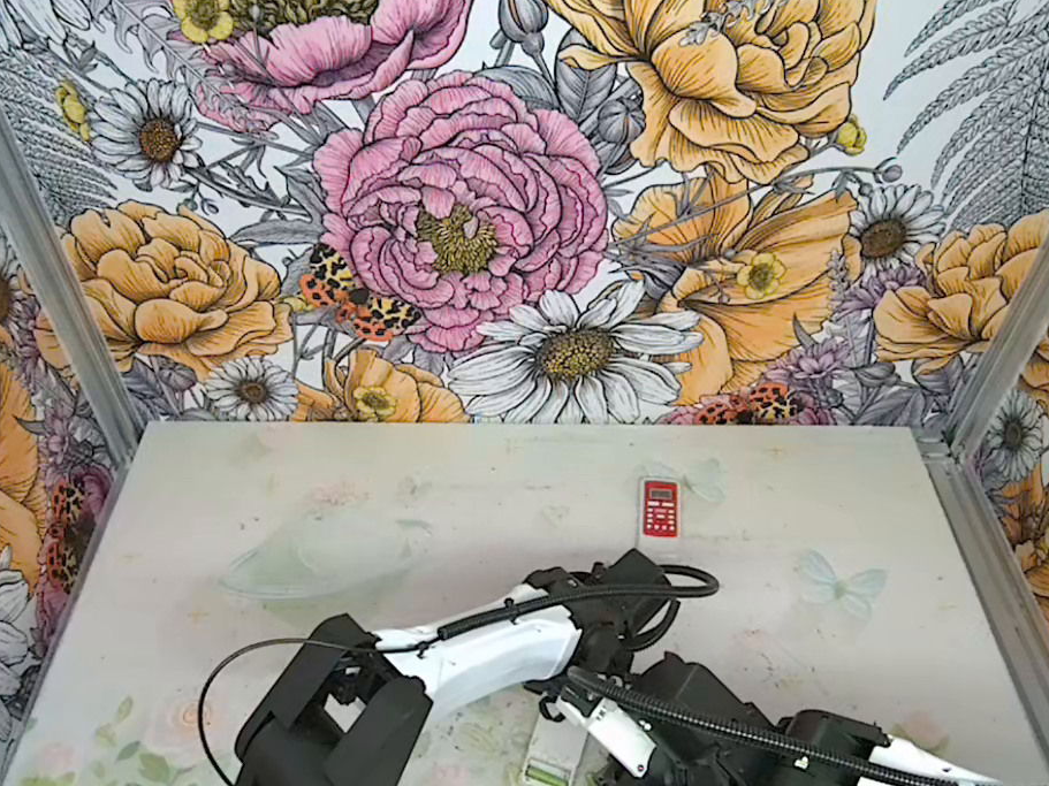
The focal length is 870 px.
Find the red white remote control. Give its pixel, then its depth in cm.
(659, 496), 115.3 cm
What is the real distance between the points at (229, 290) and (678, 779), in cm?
80.8
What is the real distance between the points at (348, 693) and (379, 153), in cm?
63.6
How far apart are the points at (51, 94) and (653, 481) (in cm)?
82.0
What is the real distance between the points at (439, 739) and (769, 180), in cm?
72.5
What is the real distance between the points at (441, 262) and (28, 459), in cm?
54.2
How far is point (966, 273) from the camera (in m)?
1.083
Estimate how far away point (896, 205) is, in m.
1.009
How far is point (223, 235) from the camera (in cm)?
103.4
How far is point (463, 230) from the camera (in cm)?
102.9
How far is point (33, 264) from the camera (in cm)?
101.7
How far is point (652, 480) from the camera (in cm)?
118.5
